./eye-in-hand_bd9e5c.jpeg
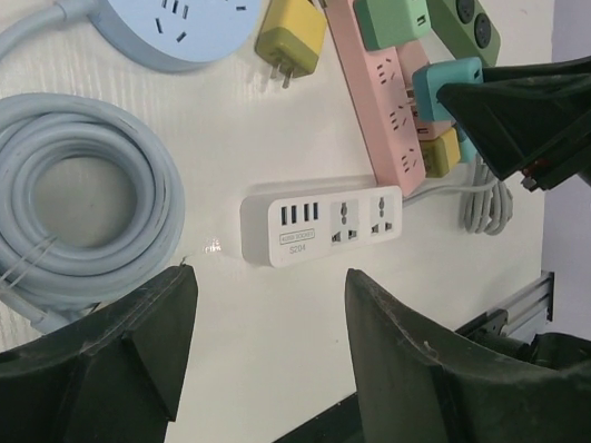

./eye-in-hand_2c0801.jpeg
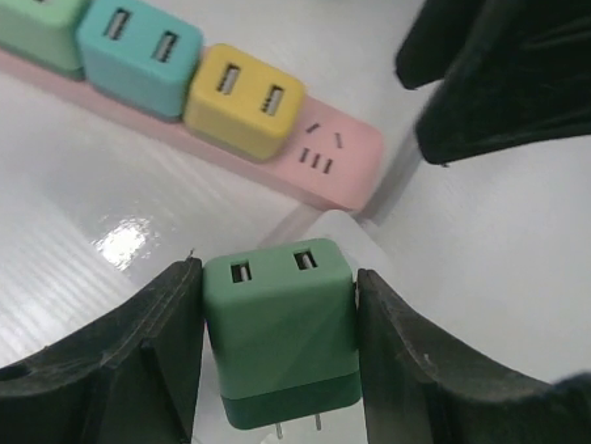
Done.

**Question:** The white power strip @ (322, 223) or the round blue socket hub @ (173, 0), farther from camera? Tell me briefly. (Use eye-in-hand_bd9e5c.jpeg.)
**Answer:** I think the white power strip.

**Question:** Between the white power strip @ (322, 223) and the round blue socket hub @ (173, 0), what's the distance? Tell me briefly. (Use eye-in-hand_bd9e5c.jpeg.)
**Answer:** Best guess: 17.6 cm.

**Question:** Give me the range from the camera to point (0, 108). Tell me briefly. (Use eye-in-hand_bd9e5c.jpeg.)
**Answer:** Estimated at 17.7 cm.

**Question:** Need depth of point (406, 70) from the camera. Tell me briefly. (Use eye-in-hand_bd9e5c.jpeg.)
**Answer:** I'd say 39.2 cm.

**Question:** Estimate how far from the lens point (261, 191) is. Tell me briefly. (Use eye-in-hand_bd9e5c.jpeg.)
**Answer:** It's about 32.4 cm away.

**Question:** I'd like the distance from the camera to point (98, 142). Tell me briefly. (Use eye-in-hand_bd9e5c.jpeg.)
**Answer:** Roughly 19.9 cm from the viewpoint.

